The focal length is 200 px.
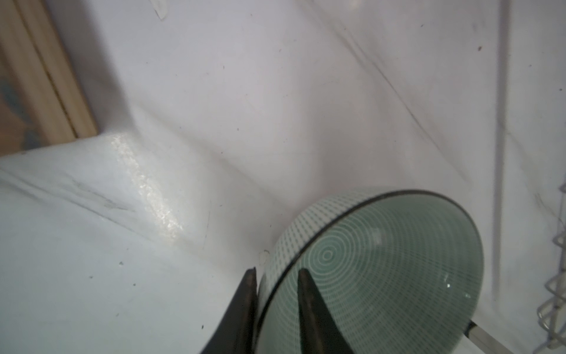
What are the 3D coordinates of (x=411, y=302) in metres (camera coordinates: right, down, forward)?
(0.078, 0.073, 0.114)

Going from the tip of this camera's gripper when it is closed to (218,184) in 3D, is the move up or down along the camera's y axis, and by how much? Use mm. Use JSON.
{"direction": "up", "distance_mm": 42}

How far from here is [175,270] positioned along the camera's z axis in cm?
11.7

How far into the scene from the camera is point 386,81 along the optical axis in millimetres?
125

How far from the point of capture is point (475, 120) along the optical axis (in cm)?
15.1

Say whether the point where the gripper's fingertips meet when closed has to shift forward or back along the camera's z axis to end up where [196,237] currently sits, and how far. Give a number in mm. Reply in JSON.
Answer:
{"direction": "forward", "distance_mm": 22}

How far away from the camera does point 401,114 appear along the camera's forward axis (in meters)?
0.133

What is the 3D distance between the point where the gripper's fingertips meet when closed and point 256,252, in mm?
36

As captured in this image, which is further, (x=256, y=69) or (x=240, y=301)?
(x=256, y=69)

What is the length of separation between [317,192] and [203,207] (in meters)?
0.071

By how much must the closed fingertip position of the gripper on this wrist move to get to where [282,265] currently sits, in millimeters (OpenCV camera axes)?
(4, -18, -25)

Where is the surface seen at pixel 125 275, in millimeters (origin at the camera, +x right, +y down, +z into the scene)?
(-84, 57, 110)

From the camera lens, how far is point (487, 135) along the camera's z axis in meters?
0.158

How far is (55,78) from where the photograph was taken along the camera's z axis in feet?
0.238

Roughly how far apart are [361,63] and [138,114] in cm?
12.4

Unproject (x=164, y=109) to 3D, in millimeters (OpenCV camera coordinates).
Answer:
(-54, -26, 97)

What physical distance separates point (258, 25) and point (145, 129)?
0.074 meters

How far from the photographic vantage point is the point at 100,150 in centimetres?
9.4

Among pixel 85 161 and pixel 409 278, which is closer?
pixel 85 161

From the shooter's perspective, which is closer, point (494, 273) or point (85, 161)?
point (85, 161)

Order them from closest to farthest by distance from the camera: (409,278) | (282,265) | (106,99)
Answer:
1. (282,265)
2. (106,99)
3. (409,278)

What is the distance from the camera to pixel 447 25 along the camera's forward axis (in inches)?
4.99

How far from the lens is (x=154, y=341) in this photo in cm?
12.5

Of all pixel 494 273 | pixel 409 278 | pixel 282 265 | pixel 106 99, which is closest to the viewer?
pixel 282 265

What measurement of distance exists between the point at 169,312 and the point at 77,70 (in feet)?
0.427

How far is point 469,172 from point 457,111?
0.175 feet

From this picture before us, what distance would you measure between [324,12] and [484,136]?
16.0 centimetres
